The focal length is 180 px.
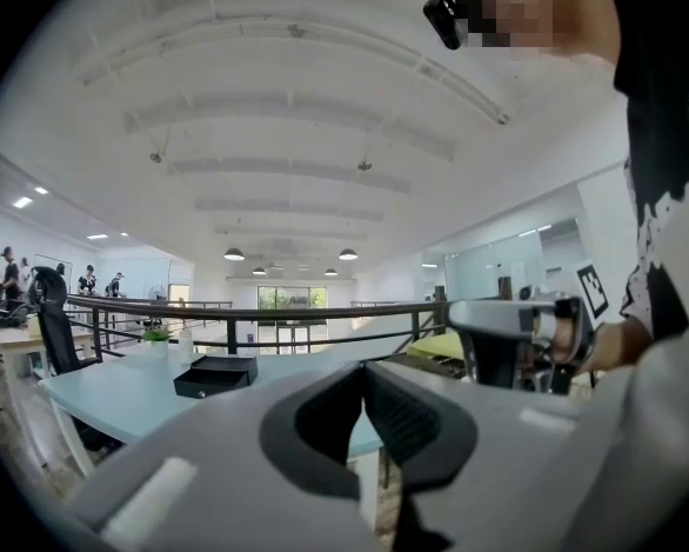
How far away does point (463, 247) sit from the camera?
4.252 metres

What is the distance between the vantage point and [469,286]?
4178 millimetres

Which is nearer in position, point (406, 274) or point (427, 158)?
point (427, 158)

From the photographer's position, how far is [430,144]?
97.14 inches

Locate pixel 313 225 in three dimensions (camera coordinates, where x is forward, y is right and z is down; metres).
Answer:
(5.372, -0.980, -1.574)

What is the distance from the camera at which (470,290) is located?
4.138 metres

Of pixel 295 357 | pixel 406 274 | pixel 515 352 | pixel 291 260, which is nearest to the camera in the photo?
pixel 515 352

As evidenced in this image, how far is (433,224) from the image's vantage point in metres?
3.510

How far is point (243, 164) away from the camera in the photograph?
3069mm

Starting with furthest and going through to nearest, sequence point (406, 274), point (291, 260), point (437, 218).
point (291, 260)
point (406, 274)
point (437, 218)

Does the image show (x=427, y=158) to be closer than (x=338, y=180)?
Yes

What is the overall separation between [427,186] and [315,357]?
4113 millimetres

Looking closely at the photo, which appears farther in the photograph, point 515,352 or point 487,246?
point 487,246

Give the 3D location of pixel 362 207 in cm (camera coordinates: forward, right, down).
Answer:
(477.4, 50.0, -193.2)

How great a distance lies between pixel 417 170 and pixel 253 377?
4.285 meters

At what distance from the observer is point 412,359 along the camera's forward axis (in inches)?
44.90

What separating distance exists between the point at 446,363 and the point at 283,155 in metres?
4.052

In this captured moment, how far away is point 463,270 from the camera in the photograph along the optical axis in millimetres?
4383

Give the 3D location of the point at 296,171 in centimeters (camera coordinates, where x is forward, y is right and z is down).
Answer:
(336.5, -102.9, -219.8)

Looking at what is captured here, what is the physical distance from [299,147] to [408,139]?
196.2cm

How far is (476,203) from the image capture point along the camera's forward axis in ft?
8.141

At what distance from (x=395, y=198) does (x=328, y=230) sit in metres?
2.317

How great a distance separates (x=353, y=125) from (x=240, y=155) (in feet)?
7.506
